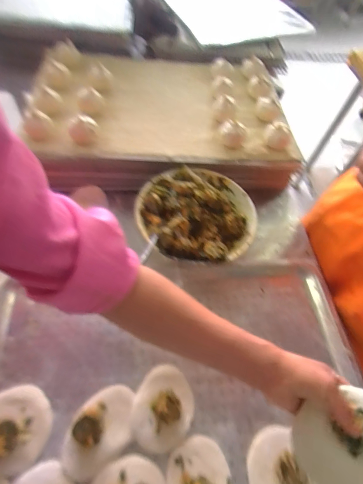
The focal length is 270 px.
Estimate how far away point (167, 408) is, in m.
0.366
